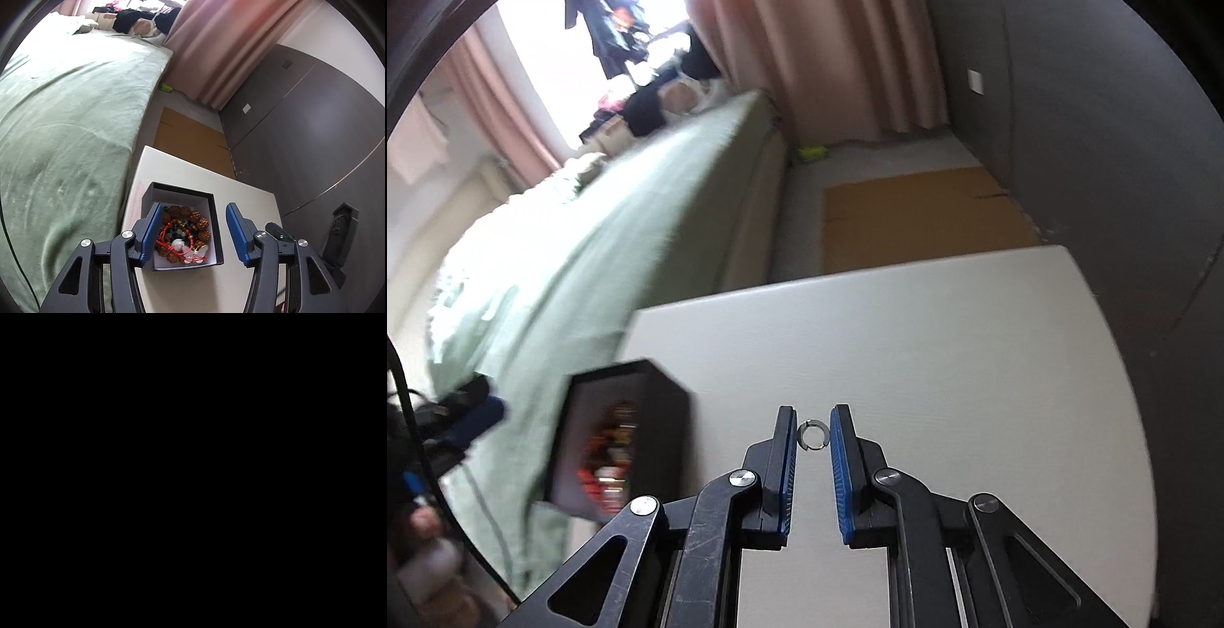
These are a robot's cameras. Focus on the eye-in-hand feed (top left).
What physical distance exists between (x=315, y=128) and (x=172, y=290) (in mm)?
938

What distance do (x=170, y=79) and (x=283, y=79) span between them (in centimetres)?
106.9

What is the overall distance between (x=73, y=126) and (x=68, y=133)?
0.020m

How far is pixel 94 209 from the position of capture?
0.567ft

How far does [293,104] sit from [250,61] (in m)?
0.713

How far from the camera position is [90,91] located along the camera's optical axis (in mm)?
287

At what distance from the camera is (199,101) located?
161.0 centimetres

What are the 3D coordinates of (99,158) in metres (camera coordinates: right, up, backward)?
(-0.161, 0.015, -0.219)

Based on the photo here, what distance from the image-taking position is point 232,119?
4.578 feet

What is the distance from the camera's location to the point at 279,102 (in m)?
0.895

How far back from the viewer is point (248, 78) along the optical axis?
131.0cm

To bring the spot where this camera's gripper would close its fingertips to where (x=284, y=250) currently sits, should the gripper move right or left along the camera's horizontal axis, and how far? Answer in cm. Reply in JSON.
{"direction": "right", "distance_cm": 5.2}

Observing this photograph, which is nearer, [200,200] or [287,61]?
[200,200]

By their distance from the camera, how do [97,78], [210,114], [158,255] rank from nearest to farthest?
[158,255], [97,78], [210,114]

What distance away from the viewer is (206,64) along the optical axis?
3.804ft

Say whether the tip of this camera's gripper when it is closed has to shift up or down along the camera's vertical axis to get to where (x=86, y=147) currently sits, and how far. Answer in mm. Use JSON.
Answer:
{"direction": "up", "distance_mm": 71}

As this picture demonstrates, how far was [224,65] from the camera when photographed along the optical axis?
117.4cm

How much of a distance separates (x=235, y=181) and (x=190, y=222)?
0.207 m

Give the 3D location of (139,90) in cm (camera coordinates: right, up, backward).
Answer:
(-17.3, 24.6, -40.6)

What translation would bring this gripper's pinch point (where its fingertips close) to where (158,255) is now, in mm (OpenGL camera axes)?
(-48, -86, -44)

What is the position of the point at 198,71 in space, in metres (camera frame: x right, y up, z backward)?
(0.051, 0.932, -1.222)

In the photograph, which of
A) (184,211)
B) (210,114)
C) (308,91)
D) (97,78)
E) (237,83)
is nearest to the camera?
(184,211)

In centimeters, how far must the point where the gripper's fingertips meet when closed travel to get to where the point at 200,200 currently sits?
10.7

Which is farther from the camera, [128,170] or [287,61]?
[287,61]

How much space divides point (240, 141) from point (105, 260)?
4.123 ft

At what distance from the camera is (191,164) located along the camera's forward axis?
0.328m

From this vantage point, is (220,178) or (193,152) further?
(193,152)
